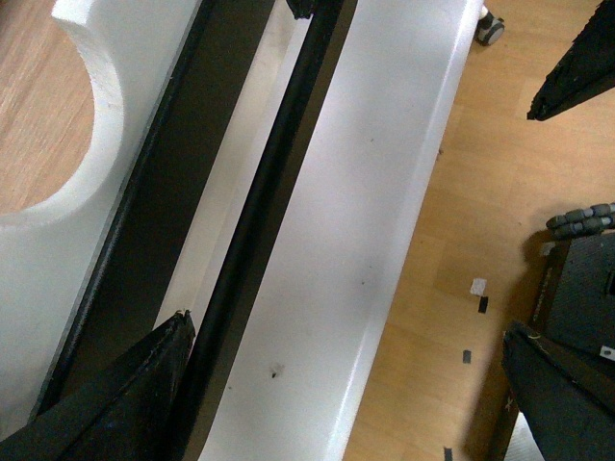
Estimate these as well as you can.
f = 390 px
Input: Tell me the distance between the semicircular notch @ column 53, row 231 and pixel column 188, row 40. Reply in plain English.
Output: The 3D distance between the semicircular notch @ column 53, row 231 and pixel column 188, row 40 comes to 59 mm.
Input: Is the camera more than 40 mm away from pixel column 221, row 295?
Output: yes
Input: Distance of pixel column 478, row 390 relative to the long black bar handle @ column 260, row 212? Reply in plain English.
Output: distance from the long black bar handle @ column 260, row 212 to pixel column 478, row 390 is roughly 959 mm
